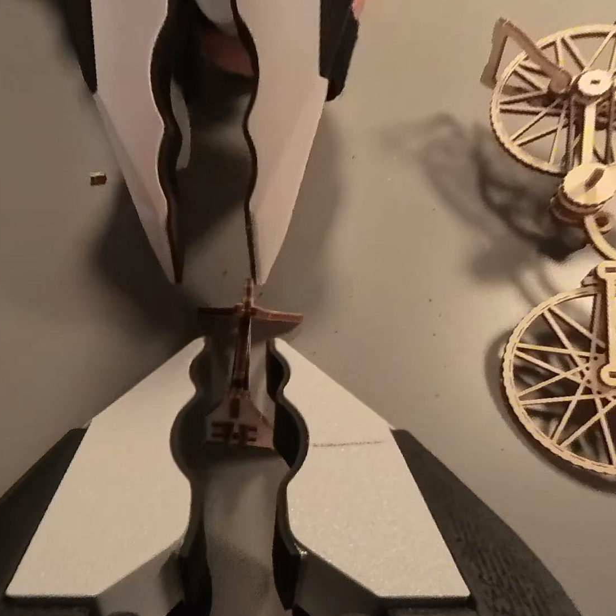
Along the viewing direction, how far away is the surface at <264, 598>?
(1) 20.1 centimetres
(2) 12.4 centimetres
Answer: (2) 12.4 centimetres
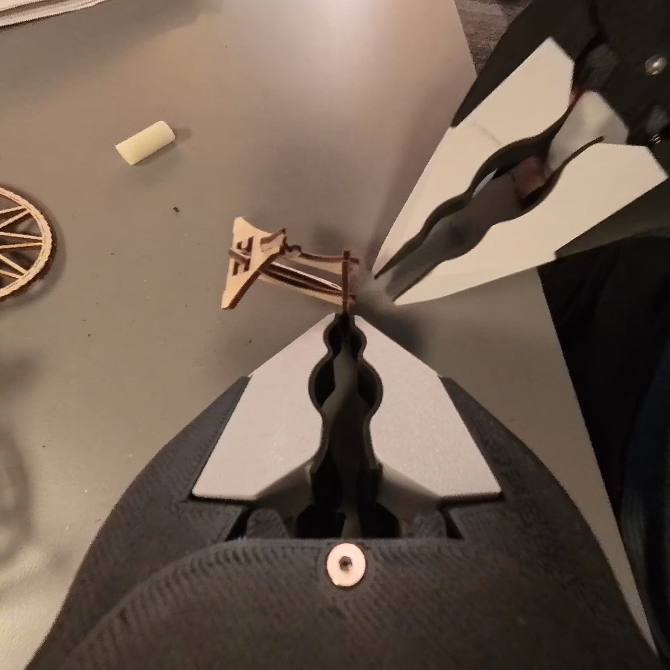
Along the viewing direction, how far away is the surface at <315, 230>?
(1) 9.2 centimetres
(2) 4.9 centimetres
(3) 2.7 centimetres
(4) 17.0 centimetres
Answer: (4) 17.0 centimetres
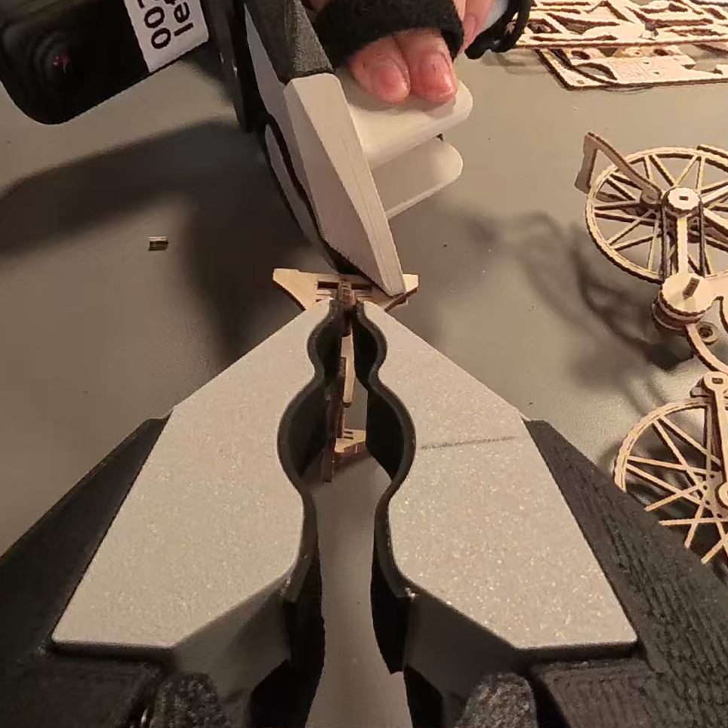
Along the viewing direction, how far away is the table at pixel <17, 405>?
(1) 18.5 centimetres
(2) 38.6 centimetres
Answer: (1) 18.5 centimetres
